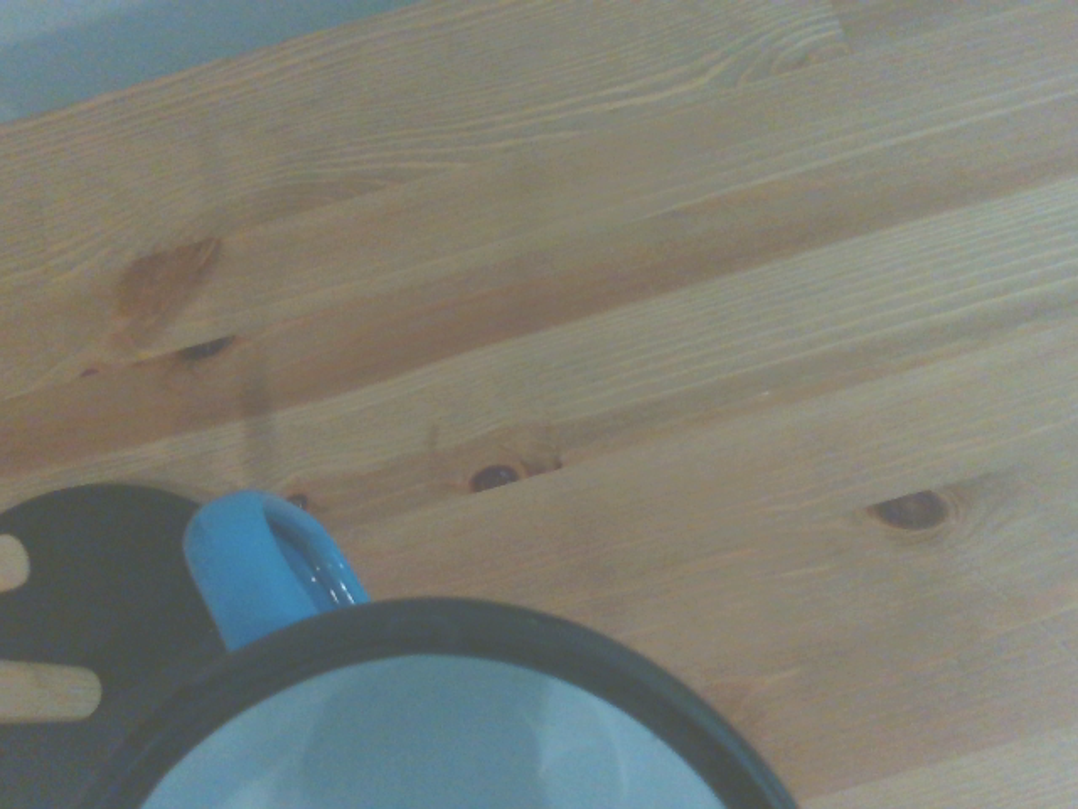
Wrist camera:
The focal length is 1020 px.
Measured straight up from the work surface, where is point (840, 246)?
Approximately 0.000 m

